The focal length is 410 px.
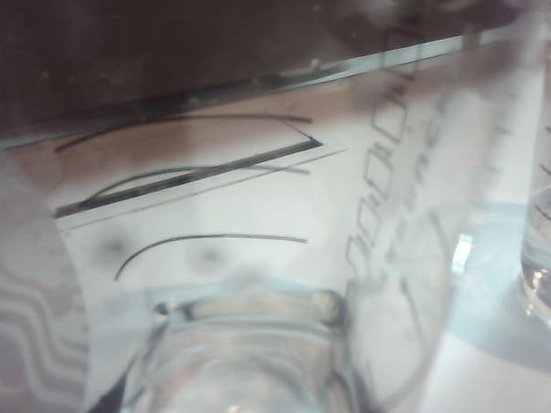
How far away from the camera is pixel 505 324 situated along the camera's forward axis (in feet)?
0.458

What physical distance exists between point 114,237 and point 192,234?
4.0 centimetres

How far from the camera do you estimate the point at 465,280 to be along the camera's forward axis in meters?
0.160

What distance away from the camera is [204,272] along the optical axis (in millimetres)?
192

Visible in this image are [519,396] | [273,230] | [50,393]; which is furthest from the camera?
[273,230]

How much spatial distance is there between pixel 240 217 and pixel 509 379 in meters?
0.146

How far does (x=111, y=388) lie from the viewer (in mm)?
137

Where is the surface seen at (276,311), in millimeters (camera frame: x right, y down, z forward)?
(1, 42, 166)

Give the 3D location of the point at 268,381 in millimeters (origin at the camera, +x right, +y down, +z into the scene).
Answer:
(-2, 56, 133)

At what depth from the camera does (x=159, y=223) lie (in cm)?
22.6

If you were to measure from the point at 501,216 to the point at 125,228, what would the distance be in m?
0.189

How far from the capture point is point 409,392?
0.125m

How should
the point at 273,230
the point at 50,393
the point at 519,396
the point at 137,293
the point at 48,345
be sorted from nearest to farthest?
the point at 519,396
the point at 50,393
the point at 48,345
the point at 137,293
the point at 273,230

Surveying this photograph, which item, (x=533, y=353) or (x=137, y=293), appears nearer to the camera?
(x=533, y=353)

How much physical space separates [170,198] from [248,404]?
14.4cm

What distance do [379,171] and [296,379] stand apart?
16.4 centimetres

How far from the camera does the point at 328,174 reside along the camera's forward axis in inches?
10.28

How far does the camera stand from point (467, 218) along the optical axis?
0.634ft

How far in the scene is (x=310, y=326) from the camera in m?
0.156

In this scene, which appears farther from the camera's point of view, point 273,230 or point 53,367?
point 273,230

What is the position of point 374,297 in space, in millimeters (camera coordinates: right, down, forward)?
(41, 38, 171)

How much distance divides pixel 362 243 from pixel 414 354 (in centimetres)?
5.3

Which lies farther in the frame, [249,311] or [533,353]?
[249,311]
